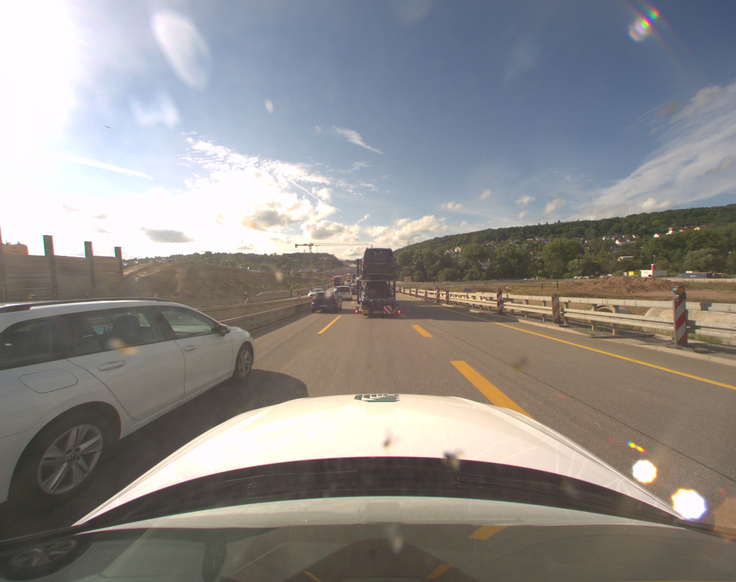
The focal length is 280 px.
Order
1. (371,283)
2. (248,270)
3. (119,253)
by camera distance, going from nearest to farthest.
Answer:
(371,283)
(119,253)
(248,270)

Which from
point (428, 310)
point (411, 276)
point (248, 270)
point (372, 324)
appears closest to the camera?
point (372, 324)

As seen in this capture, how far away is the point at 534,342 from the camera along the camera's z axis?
7.85 metres

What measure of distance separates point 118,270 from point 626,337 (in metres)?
39.1

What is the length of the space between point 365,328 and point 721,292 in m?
84.6

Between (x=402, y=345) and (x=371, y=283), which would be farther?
(x=371, y=283)

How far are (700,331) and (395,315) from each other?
10918 mm

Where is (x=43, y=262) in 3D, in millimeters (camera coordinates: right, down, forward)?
(-25615, -2043, 21423)

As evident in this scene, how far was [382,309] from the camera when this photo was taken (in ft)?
53.3

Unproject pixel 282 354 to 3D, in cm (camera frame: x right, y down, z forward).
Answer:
(-218, 156, 665)

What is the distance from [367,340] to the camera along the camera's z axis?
8.46m

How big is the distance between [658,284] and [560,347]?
87.6 metres

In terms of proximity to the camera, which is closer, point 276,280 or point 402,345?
point 402,345

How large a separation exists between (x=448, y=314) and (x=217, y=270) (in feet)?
127

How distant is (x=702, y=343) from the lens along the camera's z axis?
7.27m

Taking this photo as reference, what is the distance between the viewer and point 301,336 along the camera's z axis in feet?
30.1

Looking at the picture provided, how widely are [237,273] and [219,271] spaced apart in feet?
22.5

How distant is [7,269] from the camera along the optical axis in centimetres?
1919

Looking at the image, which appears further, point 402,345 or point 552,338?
point 552,338

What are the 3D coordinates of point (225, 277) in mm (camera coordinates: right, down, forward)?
(-22143, -1702, 41329)

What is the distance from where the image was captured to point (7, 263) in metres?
19.3

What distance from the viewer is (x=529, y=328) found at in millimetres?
10360

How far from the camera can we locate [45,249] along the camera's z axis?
2196 cm
